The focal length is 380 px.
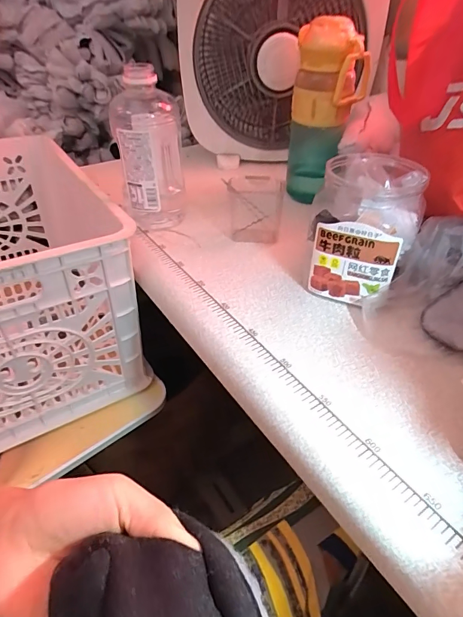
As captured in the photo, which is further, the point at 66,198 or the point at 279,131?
the point at 66,198

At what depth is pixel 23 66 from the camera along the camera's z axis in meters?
0.900

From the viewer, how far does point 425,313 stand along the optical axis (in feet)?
1.244

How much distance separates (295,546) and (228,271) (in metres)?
0.303

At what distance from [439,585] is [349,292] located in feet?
0.833

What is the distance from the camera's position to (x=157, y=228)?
1.834 feet

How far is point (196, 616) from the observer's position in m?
0.161

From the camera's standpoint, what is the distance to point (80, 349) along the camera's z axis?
50.8cm

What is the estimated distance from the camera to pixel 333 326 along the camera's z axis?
1.296 feet

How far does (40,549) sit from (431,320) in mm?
357

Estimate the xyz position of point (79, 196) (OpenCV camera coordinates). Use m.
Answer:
(-0.318, -0.235, 0.806)

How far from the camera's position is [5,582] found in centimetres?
18.5

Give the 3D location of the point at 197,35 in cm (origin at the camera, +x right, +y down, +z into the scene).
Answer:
(-5.7, -45.9, 64.6)

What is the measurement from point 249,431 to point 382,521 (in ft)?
2.664

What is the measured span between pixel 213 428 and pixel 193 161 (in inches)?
22.21

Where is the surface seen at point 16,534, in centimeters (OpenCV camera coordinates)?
(-10.8, 11.4, 19.3)

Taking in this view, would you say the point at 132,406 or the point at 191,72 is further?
the point at 191,72

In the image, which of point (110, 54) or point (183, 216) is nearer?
point (183, 216)

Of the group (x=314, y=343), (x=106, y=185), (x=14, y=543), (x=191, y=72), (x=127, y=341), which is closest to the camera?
(x=14, y=543)

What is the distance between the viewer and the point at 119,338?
0.535m

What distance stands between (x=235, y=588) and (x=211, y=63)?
788mm

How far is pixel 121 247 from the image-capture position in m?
0.452

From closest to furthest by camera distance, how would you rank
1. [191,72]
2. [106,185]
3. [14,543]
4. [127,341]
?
1. [14,543]
2. [127,341]
3. [191,72]
4. [106,185]
